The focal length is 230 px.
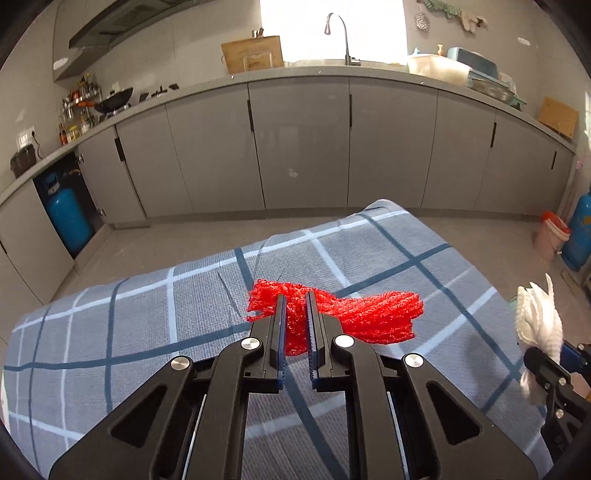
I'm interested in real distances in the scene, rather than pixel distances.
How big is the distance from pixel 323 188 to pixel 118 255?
1.32 m

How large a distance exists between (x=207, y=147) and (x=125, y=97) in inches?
34.88

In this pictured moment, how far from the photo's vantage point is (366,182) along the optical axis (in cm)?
105.3

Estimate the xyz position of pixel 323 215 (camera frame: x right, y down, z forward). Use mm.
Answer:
(165, -146, 1206)

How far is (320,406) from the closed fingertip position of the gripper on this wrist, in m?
0.11

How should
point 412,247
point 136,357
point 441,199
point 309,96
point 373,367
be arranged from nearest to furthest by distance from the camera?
point 373,367
point 136,357
point 412,247
point 309,96
point 441,199

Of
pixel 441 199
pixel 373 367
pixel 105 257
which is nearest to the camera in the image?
pixel 373 367

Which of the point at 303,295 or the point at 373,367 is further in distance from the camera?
the point at 303,295

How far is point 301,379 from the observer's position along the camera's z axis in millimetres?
178

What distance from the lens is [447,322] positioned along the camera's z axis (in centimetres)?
20.1

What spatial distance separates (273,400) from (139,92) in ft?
6.63

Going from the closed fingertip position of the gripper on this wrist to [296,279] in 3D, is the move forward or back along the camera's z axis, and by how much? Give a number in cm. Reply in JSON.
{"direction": "forward", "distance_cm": 13.9}

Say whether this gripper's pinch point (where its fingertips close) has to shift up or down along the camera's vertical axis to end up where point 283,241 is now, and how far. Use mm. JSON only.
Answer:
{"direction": "up", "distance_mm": 36}

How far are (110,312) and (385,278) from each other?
37.6 centimetres

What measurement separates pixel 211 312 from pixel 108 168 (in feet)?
4.66

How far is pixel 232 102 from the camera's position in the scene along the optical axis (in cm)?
83.7

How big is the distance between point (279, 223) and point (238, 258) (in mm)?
945

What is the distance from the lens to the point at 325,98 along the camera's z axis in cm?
80.9

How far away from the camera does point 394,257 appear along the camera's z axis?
288 mm

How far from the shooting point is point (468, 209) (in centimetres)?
107.1

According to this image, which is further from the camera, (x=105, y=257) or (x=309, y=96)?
(x=105, y=257)

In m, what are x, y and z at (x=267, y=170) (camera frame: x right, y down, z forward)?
(-0.118, -0.342, 1.050)

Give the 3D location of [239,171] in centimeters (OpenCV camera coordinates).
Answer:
(-26.0, -34.6, 105.9)

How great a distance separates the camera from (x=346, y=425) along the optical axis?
14.1cm

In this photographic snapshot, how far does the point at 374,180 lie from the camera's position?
1.04 m

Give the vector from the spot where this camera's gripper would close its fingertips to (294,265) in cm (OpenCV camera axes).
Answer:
(0.2, -0.6, 15.6)

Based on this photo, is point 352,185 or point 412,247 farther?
point 352,185
